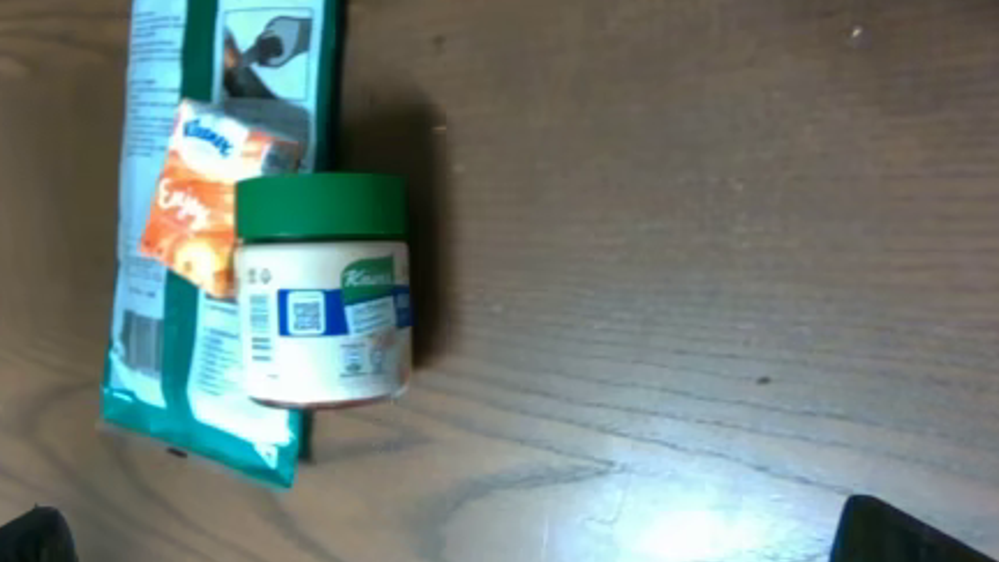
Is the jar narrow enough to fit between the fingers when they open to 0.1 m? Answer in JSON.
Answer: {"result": true}
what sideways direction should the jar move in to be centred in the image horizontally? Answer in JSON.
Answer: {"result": "right"}
